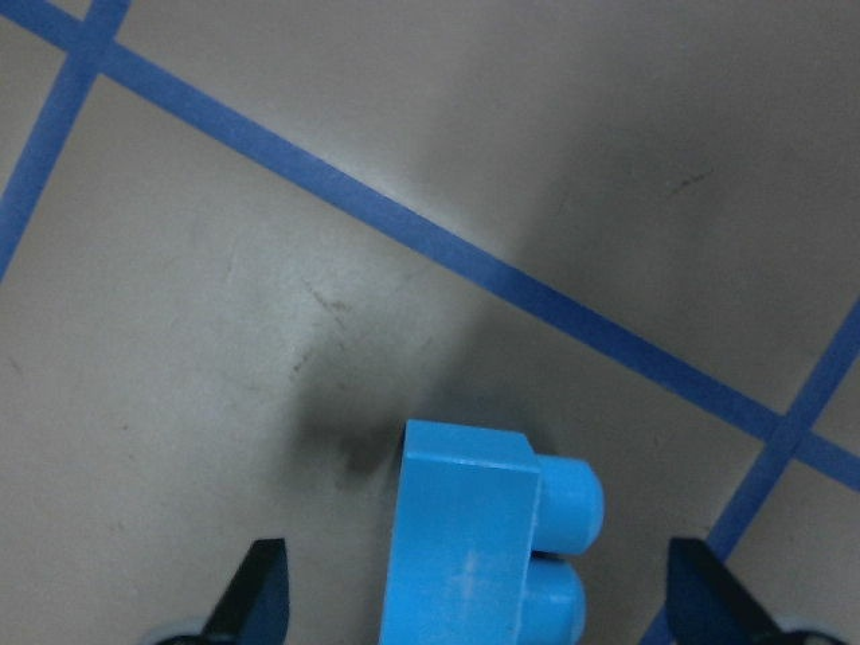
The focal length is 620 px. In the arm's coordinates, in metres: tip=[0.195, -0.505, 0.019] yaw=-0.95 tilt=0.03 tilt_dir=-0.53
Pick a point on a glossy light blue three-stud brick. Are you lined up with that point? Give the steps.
Glossy light blue three-stud brick: at (488, 507)
Spot straight below the gripper: (479, 535)
Offset right in the picture ≈ 0.003 m
Offset up in the picture ≈ 0.008 m
Picture right, in the arm's axes = (cos(yaw), sin(yaw)) = (cos(-0.95), sin(-0.95)) = (0.582, -0.813)
Picture up, in the arm's axes = (-sin(yaw), cos(yaw)) = (0.813, 0.582)
Move = offset right × picture right + offset up × picture up = 0.003 × (0.582, -0.813) + 0.008 × (0.813, 0.582) = (0.008, 0.002) m
New position = tip + move = (0.195, -0.505) + (0.008, 0.002) = (0.203, -0.503) m
Length of the move = √(0.008² + 0.002²) = 0.008 m
Lined up (within 0.02 m)? 0.008 < 0.02, so yes
